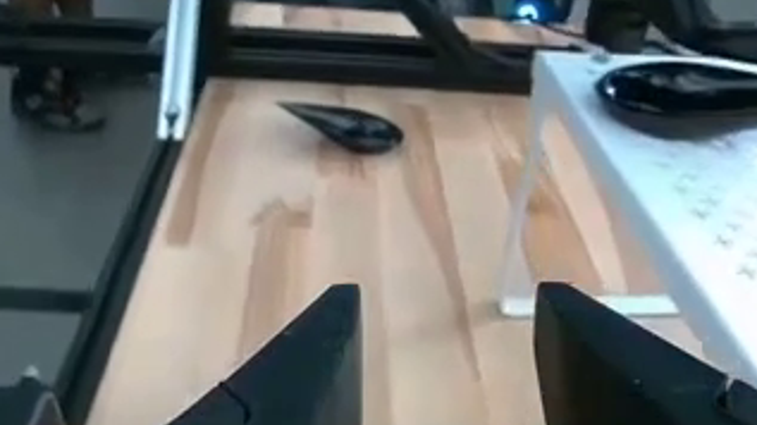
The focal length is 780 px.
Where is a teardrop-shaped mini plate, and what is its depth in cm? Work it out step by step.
Pixel: (352, 127)
Endpoints: (294, 116), (399, 142)
Apparent size = √((399 − 294)² + (142 − 116)²) = 108 px
Physical size ≈ 7.9 cm
Distance = focal length × physical size ÷ apparent size = 780 × 7.9 ÷ 108 = 57.1 cm
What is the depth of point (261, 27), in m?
0.704
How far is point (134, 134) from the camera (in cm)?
215.0
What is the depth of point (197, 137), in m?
0.571
